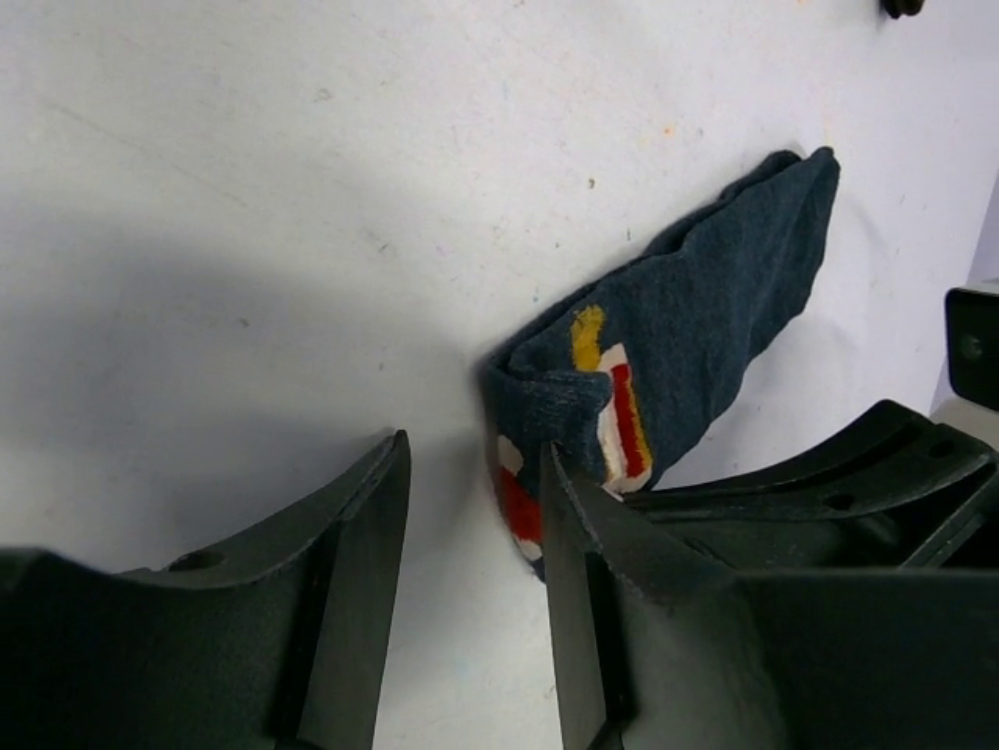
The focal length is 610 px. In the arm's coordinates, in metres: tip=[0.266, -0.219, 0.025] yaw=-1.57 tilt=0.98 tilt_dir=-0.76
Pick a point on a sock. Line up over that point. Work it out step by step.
Sock: at (695, 297)
Spot straight below the gripper: (430, 436)
Gap right in the picture ≈ 0.101 m
Gap up in the picture ≈ 0.032 m
Picture right, in the arm's axes = (cos(yaw), sin(yaw)) = (cos(-1.57), sin(-1.57)) = (0.001, -1.000)
Picture up, in the arm's axes = (-sin(yaw), cos(yaw)) = (1.000, 0.001)
Move = gap right * picture right + gap up * picture up = 0.101 * (0.001, -1.000) + 0.032 * (1.000, 0.001) = (0.032, -0.101) m
New position = tip + move = (0.266, -0.219) + (0.032, -0.101) = (0.298, -0.320) m
Length of the move = sqrt(0.032^2 + (-0.101)^2) = 0.106 m
Lined up before moving (within 0.02 m)? 0.106 >= 0.02, so no
